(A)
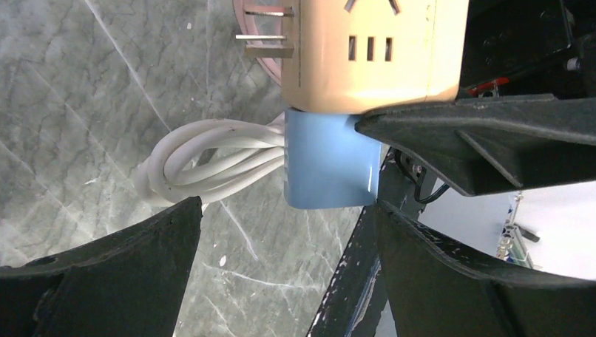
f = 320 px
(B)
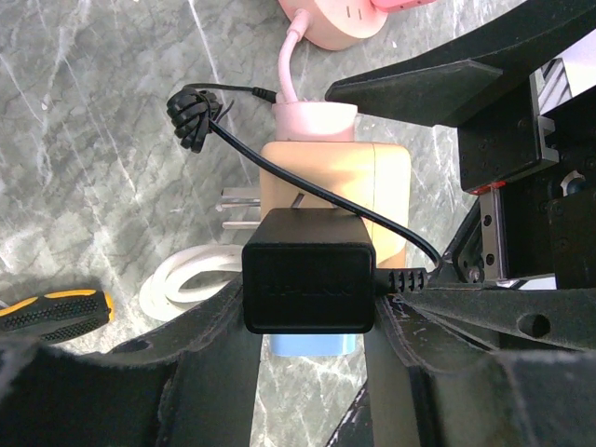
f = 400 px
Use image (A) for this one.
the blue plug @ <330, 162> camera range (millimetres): 128
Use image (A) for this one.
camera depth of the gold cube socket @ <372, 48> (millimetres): 101
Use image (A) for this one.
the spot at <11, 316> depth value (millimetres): 55
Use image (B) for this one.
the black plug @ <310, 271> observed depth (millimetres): 107
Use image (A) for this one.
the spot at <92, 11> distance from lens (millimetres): 177
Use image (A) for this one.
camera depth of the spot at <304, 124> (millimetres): 124
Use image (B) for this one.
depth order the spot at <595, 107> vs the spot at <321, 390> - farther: spot at <321, 390>
